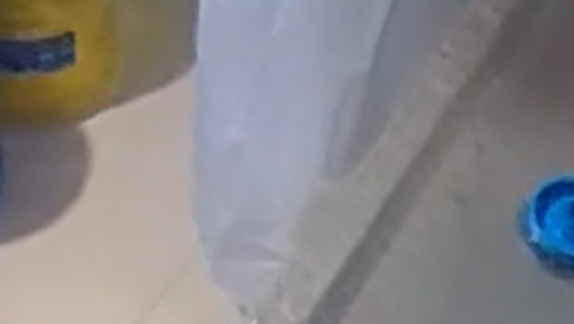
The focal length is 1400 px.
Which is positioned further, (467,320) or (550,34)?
(550,34)

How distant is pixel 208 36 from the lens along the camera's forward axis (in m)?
1.462

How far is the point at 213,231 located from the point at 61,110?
44.6 cm

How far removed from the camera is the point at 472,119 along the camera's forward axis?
2.689 feet

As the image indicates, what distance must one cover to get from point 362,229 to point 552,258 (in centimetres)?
10.4

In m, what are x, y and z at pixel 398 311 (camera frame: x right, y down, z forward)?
(0.058, 0.077, 0.731)

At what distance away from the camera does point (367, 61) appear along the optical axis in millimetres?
1272

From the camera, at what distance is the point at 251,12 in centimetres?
137.3

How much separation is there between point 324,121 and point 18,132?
0.435m

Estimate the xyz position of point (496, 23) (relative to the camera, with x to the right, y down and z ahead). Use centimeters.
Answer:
(12.9, -8.5, 85.7)

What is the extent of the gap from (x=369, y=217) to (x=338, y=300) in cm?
6.5

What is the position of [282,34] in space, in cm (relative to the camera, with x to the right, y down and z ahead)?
(-0.4, -12.2, 134.6)

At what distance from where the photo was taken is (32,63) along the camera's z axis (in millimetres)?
1804

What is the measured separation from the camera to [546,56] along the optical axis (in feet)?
2.836

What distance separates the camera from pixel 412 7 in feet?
3.982

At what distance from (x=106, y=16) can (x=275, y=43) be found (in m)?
0.406

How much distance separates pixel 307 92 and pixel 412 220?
0.584m

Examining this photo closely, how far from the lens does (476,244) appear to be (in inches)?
30.55

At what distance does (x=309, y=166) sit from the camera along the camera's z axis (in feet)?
4.559
